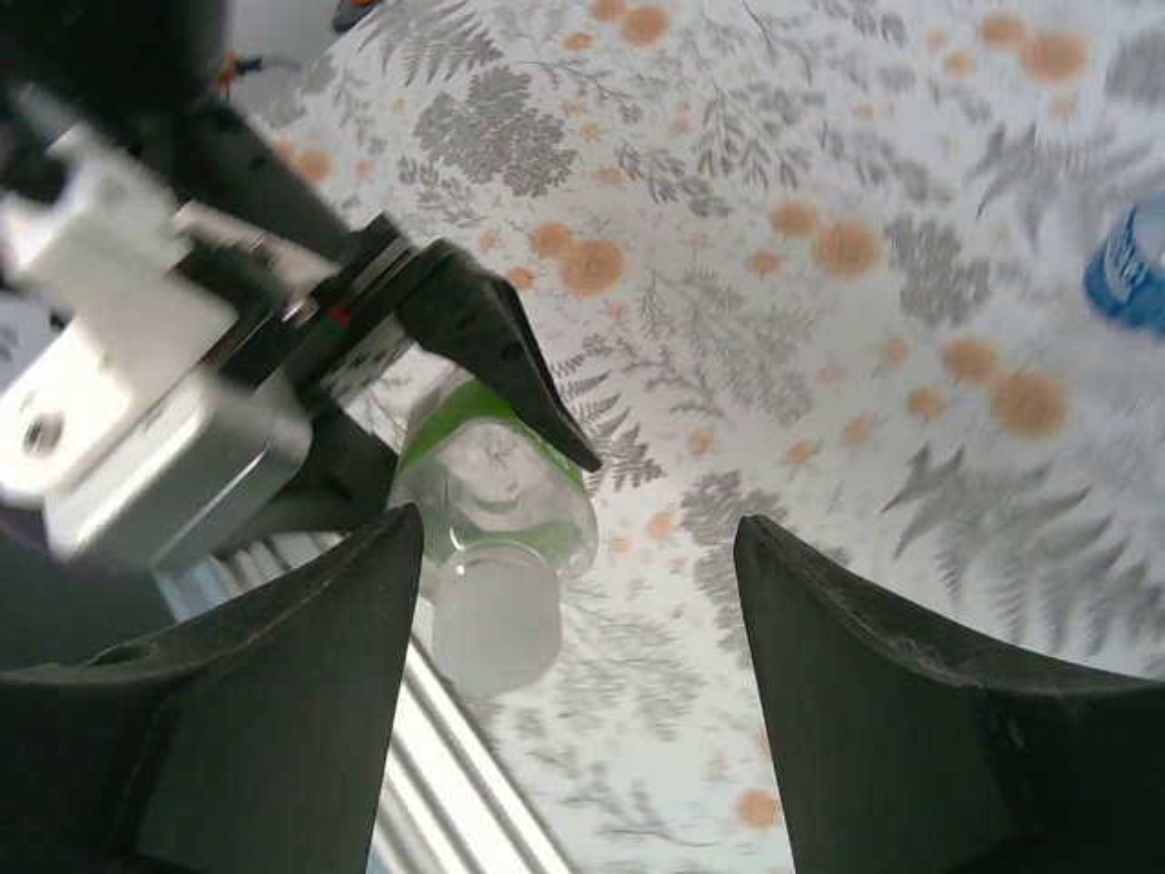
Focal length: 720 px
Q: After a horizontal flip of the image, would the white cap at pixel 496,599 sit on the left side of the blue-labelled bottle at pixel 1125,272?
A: no
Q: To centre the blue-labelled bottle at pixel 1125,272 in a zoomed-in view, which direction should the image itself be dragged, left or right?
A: left
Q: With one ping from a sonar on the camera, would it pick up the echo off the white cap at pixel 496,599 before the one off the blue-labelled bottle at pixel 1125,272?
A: yes
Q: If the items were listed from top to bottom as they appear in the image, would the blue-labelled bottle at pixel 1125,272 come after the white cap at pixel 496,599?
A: no
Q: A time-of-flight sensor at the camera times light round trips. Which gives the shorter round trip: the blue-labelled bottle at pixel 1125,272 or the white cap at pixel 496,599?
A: the white cap
